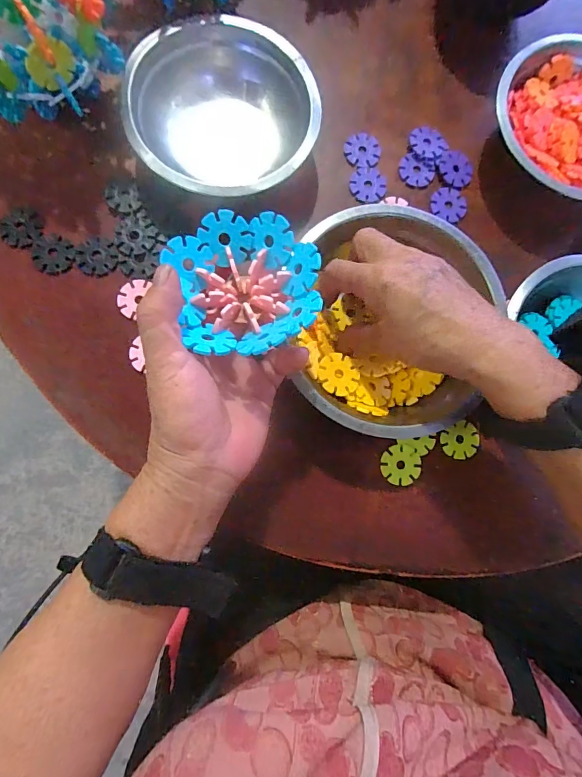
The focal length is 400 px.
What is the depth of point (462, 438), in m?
0.317
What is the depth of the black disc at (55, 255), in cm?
31.2
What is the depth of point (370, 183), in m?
0.342
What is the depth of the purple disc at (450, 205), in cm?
35.1
